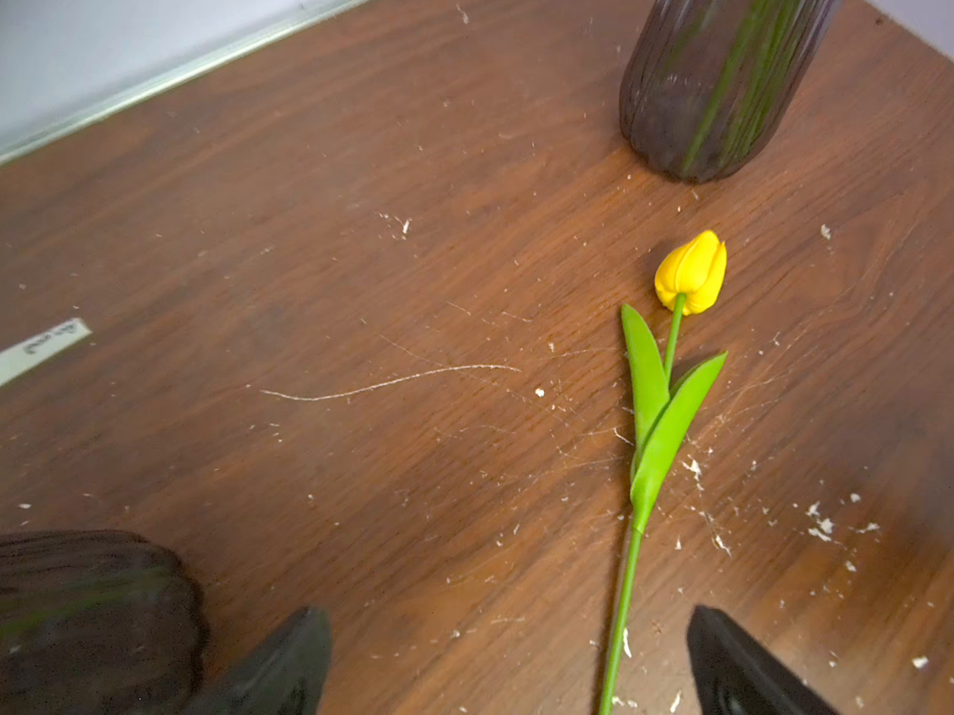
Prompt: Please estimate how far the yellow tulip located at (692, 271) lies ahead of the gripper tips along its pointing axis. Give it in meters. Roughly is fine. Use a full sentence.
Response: Projected onto the approach axis, the distance from the fingertips to the yellow tulip located at (692, 271) comes to 0.17 meters.

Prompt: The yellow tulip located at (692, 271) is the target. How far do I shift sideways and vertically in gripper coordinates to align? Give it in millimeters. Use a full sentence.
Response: To center the yellow tulip located at (692, 271) on the tool axis, the gripper moves 106 millimeters to the right and 40 millimeters up.

